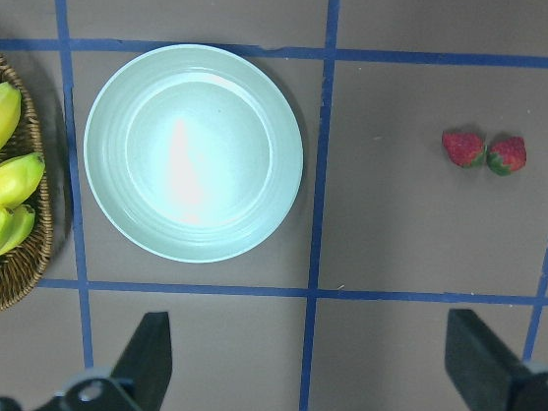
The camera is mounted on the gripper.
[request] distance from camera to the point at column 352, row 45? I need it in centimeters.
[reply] It's about 41.2 centimeters away.
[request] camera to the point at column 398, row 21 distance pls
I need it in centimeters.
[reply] The camera is 40.7 centimeters from the point at column 398, row 21.
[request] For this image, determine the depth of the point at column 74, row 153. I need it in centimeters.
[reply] 44.0 centimeters from the camera.
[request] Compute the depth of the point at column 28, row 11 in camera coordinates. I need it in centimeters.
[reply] Roughly 40.6 centimeters.
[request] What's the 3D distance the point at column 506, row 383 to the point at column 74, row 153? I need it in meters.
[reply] It comes to 0.423 meters.
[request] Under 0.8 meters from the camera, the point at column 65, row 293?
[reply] Yes
